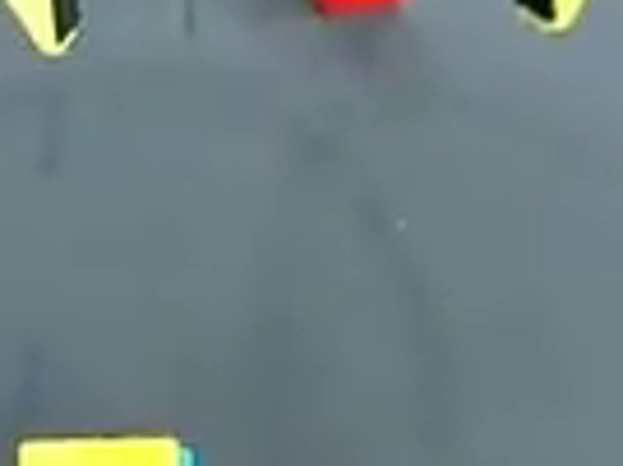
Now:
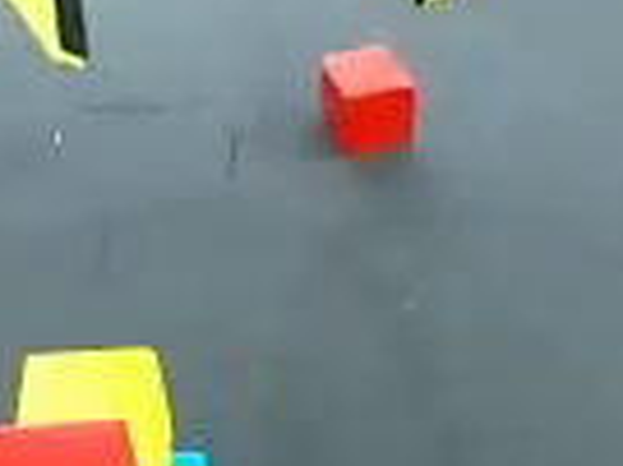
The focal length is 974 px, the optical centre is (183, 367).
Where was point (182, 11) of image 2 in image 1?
out of view
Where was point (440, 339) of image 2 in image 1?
[428, 267]
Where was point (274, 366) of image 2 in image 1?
[249, 294]
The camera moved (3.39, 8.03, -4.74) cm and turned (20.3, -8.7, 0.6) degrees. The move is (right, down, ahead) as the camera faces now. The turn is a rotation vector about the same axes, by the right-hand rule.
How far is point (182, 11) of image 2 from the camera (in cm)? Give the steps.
Match in image 1: out of view, so can't triangulate
Depth by eye ≈ 47.5 cm
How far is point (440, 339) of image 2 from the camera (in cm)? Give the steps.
Match in image 1: (428, 267)
Lens distortion: too large to triangulate
Depth by eye ≈ 32.4 cm
